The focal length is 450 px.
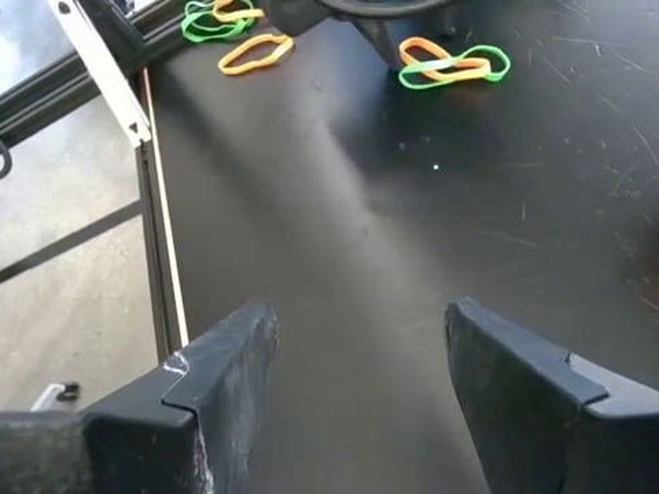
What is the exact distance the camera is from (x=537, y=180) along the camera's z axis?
27.5 centimetres

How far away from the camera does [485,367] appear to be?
0.084 metres

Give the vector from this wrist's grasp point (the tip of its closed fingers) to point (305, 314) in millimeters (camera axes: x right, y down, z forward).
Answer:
(-25, 26, 183)

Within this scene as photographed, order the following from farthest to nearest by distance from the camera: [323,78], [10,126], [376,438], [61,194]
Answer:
[61,194]
[10,126]
[323,78]
[376,438]

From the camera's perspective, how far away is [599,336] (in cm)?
22.9

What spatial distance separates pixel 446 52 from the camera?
0.338 meters

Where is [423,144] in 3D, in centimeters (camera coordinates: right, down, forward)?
(6.6, -7.2, 31.4)

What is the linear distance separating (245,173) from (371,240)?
0.130 m

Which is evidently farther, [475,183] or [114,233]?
[114,233]

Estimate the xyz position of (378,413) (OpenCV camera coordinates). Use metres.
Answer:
(0.028, 0.094, 0.251)

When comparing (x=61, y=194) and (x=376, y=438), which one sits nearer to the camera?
(x=376, y=438)

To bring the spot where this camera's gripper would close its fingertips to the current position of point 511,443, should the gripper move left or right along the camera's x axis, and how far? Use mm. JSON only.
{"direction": "right", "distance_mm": 22}

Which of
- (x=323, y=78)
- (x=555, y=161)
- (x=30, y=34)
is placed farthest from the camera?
(x=30, y=34)

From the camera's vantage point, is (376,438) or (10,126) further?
(10,126)

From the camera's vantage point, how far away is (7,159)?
50.1cm

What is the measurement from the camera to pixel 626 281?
235 mm

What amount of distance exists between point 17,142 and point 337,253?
17.07 inches

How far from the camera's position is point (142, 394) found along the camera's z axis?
6.1 cm

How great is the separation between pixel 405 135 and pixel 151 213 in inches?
8.86

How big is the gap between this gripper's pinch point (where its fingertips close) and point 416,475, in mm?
163

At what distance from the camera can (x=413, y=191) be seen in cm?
30.2

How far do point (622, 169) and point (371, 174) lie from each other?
15.4 centimetres

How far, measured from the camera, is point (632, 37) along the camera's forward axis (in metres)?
0.294

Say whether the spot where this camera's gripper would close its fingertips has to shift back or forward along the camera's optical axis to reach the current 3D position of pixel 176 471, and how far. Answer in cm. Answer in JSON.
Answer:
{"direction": "back", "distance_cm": 5.7}

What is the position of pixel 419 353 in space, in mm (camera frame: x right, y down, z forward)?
(52, 61, 257)

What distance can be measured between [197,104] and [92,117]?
194.3cm

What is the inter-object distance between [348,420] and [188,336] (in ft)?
0.433
